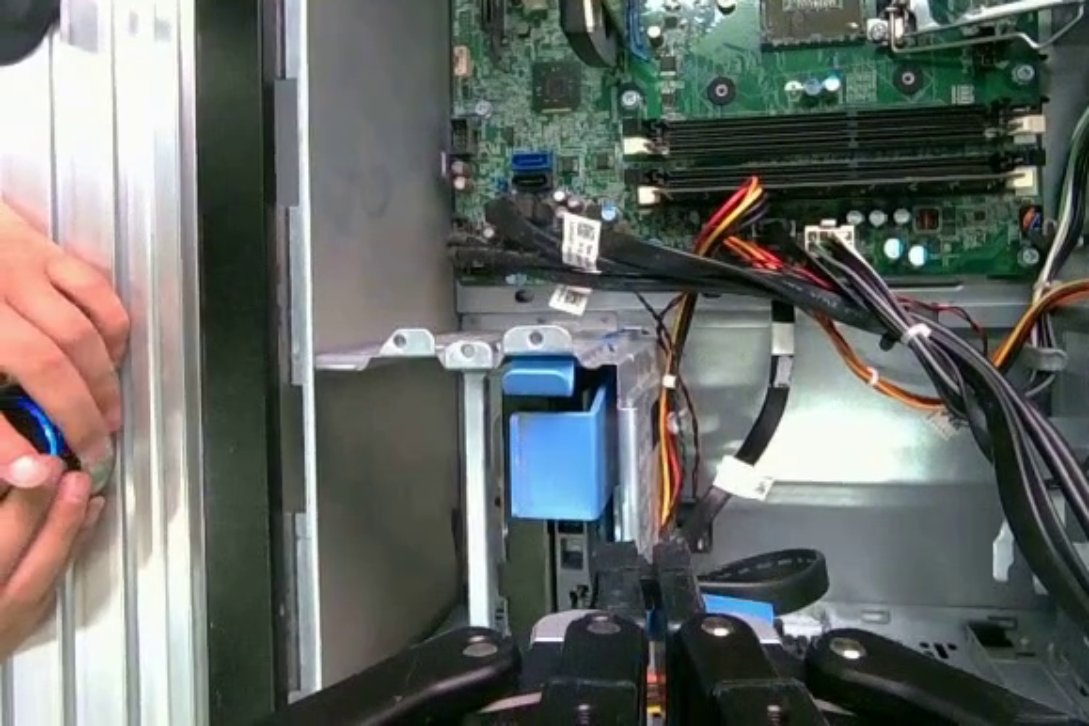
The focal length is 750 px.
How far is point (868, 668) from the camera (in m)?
0.11
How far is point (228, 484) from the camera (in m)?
0.18
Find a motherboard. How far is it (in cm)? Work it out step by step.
Position in the image: (691, 12)
Opposite edges: (454, 50), (1035, 50)
Apparent size = 1035 - 454 = 581 px
Physical size ≈ 23.9 cm
Depth = focal length × physical size / apparent size = 750 × 23.9 / 581 = 30.9 cm
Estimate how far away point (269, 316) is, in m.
0.18
